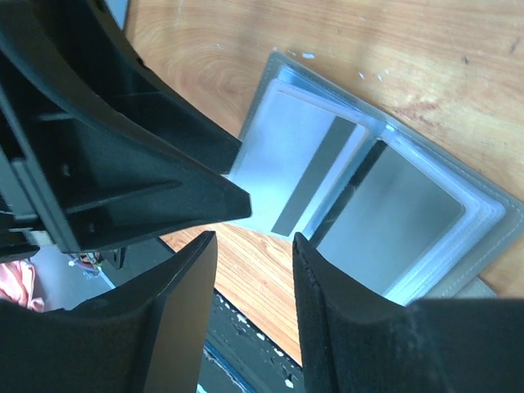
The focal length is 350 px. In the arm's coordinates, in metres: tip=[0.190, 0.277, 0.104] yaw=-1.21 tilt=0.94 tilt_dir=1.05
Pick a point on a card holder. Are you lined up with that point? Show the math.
Card holder: at (349, 180)
Where the gripper would land, going straight down: (339, 209)
Gap right in the image: about 0.004 m
Gap up in the image: about 0.018 m
Image right, in the arm's axes = (cos(yaw), sin(yaw)) = (cos(-1.21), sin(-1.21)) = (0.353, -0.936)
Image up, in the arm's axes = (-sin(yaw), cos(yaw)) = (0.936, 0.353)
Move = gap right * image right + gap up * image up = 0.004 * (0.353, -0.936) + 0.018 * (0.936, 0.353) = (0.018, 0.003) m
Goal = tip + move = (0.190, 0.277) + (0.018, 0.003) = (0.208, 0.280) m
Distance to move = sqrt(0.018^2 + 0.003^2) = 0.018 m
Lined up (within 0.02 m)? 0.018 < 0.02, so yes
